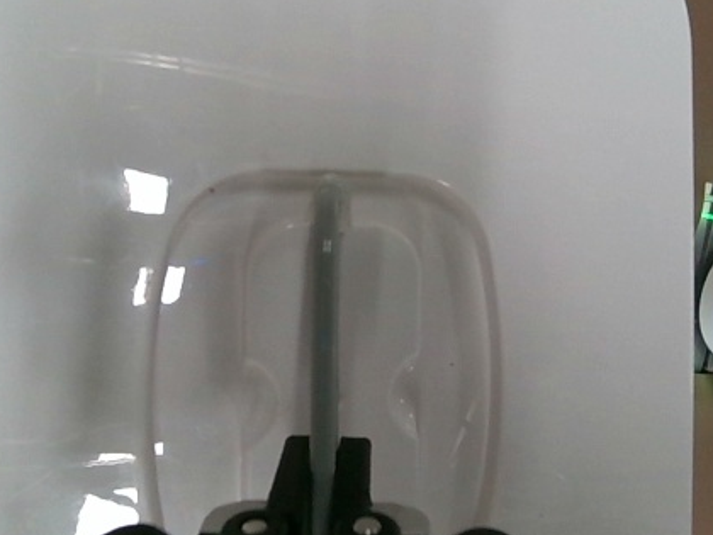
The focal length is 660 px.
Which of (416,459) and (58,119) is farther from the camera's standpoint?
(416,459)

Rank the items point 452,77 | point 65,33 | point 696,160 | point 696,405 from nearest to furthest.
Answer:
point 65,33
point 452,77
point 696,160
point 696,405

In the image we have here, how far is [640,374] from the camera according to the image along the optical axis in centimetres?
21.6

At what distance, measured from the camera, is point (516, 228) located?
21.2 cm

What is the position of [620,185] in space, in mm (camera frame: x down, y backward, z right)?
(-27, -211, 86)

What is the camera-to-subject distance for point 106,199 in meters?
0.193

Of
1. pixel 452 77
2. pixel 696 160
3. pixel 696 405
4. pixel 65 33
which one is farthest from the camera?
pixel 696 405

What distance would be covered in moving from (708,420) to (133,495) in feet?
2.222

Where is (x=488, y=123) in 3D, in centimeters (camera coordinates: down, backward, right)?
(-4.6, -20.8, 4.2)

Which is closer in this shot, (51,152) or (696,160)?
(51,152)

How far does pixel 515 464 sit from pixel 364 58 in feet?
0.449

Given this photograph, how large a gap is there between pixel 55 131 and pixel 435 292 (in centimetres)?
12.3

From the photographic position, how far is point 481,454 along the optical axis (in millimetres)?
212

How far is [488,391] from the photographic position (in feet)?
0.700

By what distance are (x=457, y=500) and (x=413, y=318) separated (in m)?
0.059

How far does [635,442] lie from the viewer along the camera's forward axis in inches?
8.49

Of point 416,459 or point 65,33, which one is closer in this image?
point 65,33

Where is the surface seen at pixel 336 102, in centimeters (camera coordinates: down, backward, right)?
(-5.1, -20.2, -0.6)

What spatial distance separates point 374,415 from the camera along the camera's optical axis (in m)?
0.206

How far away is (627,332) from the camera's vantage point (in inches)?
8.45

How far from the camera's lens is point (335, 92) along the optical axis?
0.202 m

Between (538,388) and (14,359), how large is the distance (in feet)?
0.517

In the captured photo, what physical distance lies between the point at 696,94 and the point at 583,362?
49.1 centimetres
